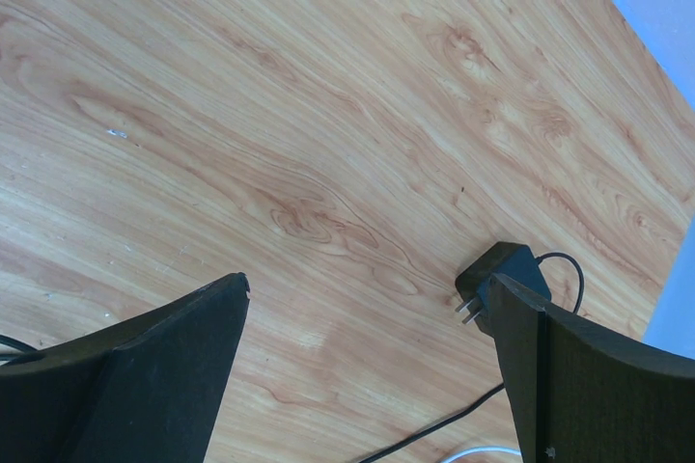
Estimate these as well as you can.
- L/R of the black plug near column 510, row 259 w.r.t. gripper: right
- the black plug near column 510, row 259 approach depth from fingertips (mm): 113
